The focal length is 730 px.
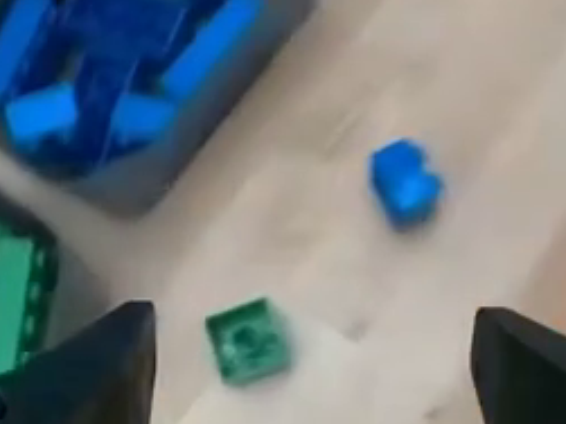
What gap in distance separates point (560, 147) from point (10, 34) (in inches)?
11.28

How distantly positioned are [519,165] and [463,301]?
2.92 inches

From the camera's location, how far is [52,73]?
38.9 centimetres

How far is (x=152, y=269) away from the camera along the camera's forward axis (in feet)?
1.210

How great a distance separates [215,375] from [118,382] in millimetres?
273

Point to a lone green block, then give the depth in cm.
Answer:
(246, 341), 34.6 cm

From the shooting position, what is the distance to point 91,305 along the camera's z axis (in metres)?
0.365

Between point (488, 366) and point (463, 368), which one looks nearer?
point (488, 366)

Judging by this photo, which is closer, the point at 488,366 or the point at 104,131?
the point at 488,366

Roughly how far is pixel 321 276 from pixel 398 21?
0.479ft

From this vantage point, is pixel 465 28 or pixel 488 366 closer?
pixel 488 366

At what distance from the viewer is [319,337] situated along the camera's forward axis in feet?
1.147

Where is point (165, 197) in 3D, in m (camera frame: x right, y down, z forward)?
(-0.062, -0.008, 0.380)

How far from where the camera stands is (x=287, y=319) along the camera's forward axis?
0.354m

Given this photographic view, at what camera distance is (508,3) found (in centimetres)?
39.4

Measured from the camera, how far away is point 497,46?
38.7 cm

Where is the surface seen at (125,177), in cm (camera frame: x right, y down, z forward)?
(-7.4, -1.6, 33.8)

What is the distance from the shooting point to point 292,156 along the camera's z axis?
38.0 cm
